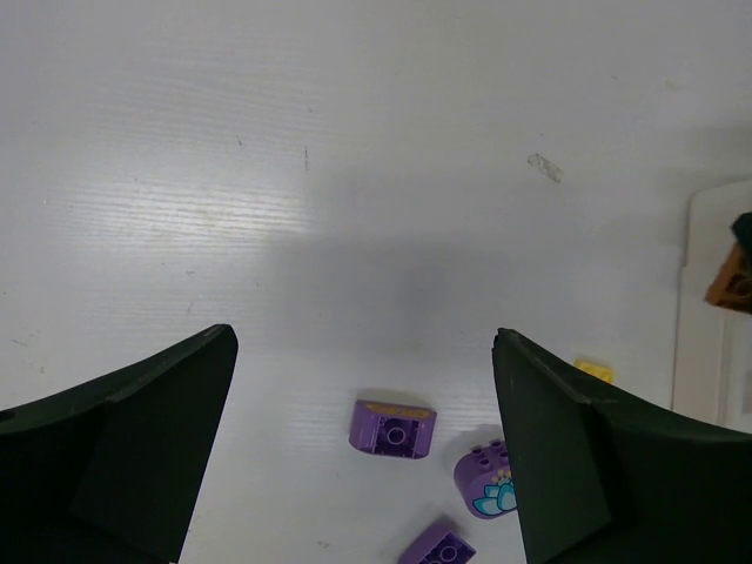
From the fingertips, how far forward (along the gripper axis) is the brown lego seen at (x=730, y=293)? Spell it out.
Ten centimetres
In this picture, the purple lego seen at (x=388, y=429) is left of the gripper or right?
Right
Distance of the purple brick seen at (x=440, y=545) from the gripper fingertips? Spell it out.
Twenty-eight centimetres
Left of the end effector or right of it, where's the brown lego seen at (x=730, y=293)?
Right
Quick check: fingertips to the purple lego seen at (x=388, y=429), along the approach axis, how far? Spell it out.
Five centimetres
